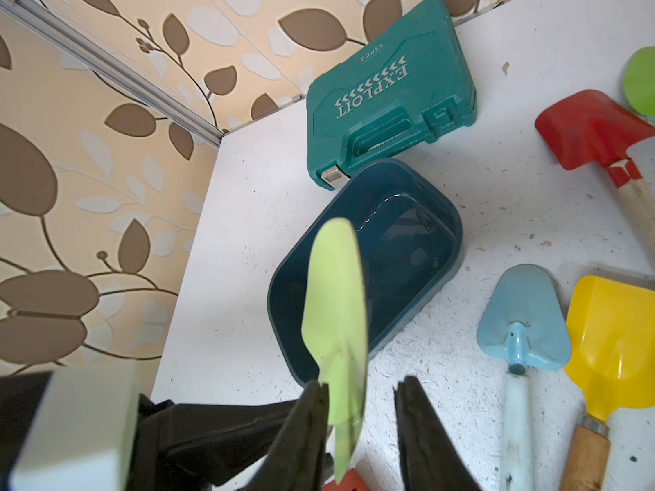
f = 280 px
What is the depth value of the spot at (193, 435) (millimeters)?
approximately 144mm
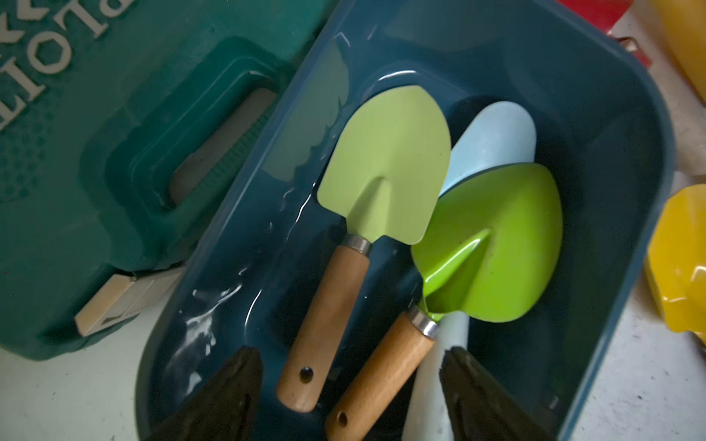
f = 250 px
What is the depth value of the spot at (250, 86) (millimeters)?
approximately 138mm
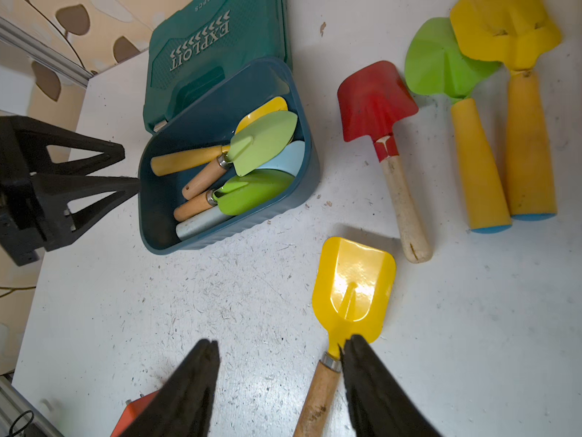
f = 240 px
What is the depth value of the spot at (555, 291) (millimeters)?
approximately 189mm
